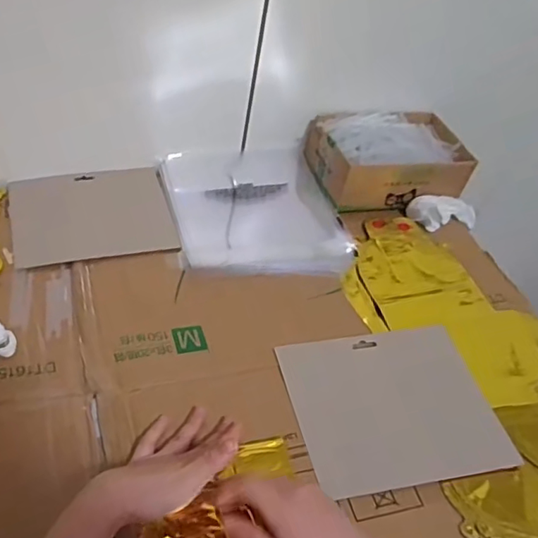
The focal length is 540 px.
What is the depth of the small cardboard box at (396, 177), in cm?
72.0
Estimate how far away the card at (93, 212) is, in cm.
67.1
